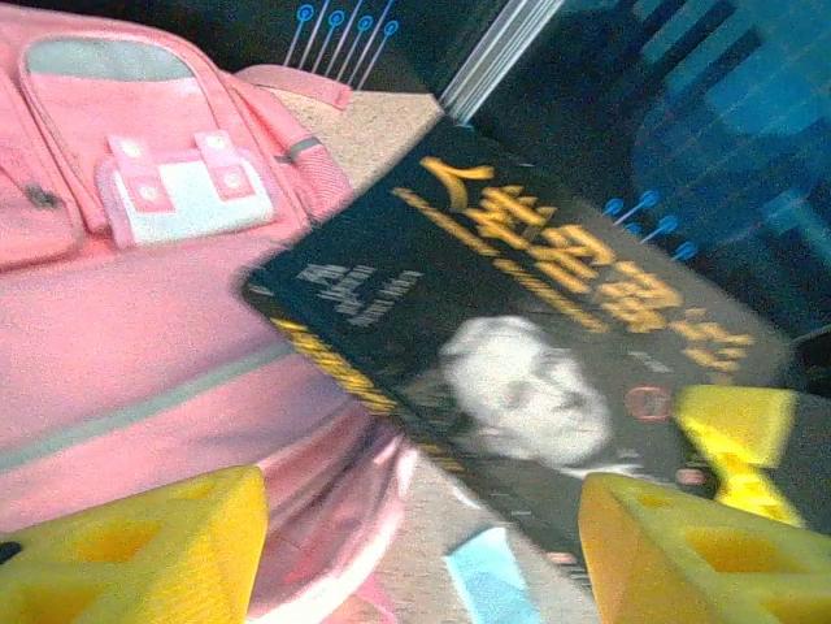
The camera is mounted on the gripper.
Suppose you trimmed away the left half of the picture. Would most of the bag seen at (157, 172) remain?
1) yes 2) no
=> 2)
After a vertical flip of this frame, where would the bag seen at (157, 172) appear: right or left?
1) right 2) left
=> 2)
